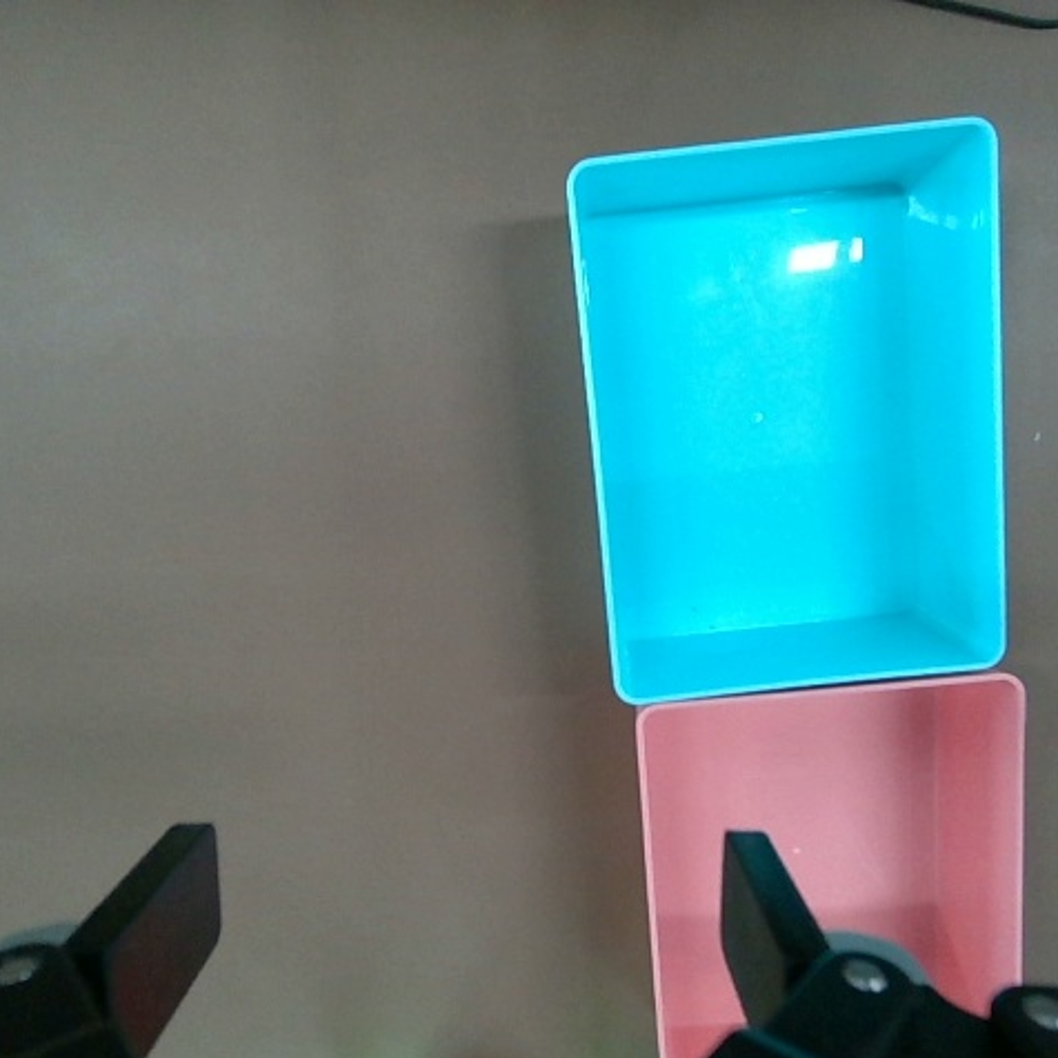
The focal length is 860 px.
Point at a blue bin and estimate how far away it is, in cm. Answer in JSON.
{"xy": [792, 361], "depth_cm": 59.0}
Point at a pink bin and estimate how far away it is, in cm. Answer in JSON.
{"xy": [881, 787], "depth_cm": 63.8}
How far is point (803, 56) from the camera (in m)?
0.560
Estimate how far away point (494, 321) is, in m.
0.589
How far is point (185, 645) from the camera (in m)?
0.627
